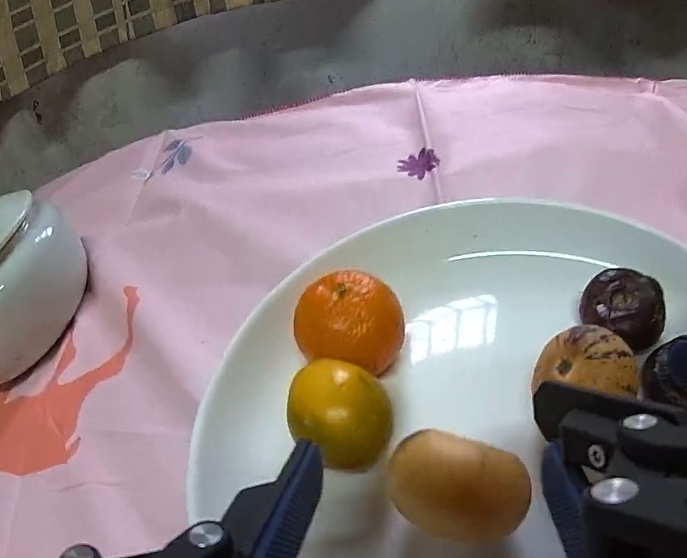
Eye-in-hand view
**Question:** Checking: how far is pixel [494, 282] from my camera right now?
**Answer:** 0.215 metres

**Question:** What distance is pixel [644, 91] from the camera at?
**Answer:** 0.356 metres

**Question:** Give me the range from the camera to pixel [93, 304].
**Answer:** 0.278 metres

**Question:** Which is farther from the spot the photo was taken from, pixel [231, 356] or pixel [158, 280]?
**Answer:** Pixel [158, 280]

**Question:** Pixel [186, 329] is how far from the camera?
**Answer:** 0.237 metres

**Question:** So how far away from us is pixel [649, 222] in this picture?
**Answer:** 0.234 metres

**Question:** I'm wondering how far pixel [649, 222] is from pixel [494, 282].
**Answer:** 0.120 metres

